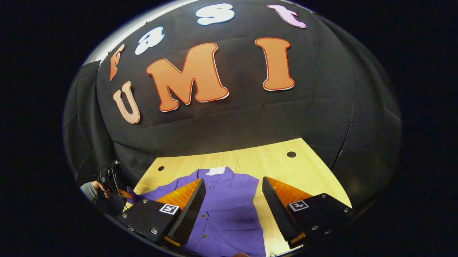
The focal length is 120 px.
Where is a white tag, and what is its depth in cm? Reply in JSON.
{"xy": [215, 170], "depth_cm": 55.7}
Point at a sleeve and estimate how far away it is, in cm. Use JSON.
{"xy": [162, 190], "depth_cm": 45.1}
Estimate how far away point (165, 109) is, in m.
0.522
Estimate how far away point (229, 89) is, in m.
0.466
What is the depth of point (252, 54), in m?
0.359
